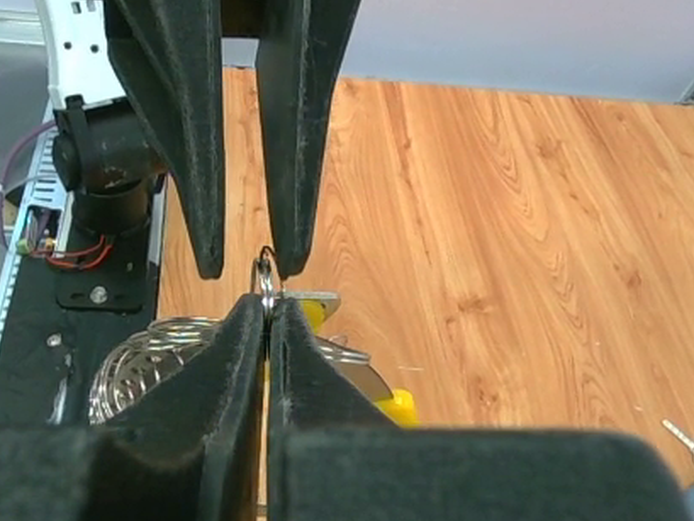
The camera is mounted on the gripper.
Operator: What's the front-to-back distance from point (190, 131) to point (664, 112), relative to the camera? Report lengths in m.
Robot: approximately 0.740 meters
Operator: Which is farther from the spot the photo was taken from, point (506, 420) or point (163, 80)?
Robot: point (506, 420)
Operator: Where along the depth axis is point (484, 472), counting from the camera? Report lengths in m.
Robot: approximately 0.033 meters
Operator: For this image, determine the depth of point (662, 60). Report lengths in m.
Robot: approximately 0.908 meters
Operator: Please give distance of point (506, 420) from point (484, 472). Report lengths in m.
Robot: approximately 0.551 meters
